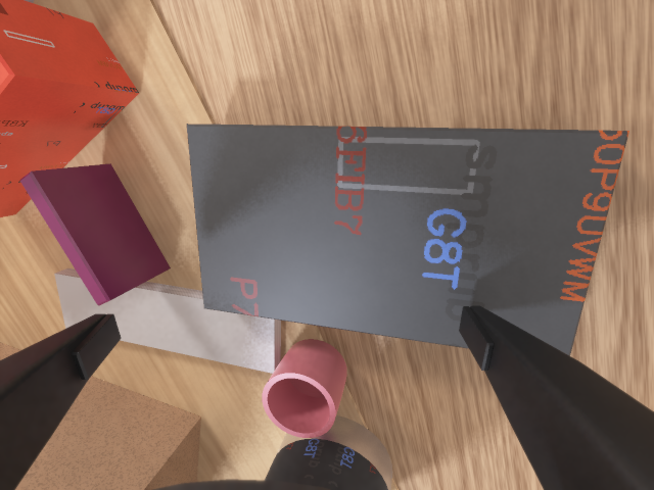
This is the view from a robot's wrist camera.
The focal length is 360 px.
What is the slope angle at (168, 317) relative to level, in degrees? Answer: 0
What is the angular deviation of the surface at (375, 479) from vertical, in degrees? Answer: 0
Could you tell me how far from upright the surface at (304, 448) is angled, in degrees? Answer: 0
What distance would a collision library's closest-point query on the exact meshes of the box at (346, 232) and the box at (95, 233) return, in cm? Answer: 3.0
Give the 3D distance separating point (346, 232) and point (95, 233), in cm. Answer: 10.0
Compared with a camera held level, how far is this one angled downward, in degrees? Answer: 68
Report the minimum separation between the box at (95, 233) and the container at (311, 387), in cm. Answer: 6.6
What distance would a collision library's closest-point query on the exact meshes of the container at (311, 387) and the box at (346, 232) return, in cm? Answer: 1.9
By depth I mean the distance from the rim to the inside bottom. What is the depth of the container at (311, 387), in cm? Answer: 2.1
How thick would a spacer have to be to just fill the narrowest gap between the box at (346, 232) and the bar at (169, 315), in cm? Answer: 0.4
